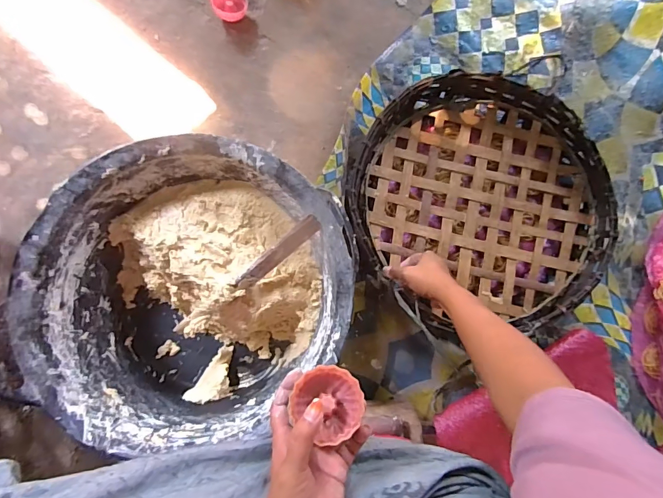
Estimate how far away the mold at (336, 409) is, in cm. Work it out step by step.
Edges: (326, 365), (326, 447)
Physical span ~ 7.1 cm
Span in the image = 447 - 365 = 82 px
Focal length ~ 400 px
Distance from the camera = focal length * physical span / span in the image = 400 * 7.1 / 82 = 34.6 cm
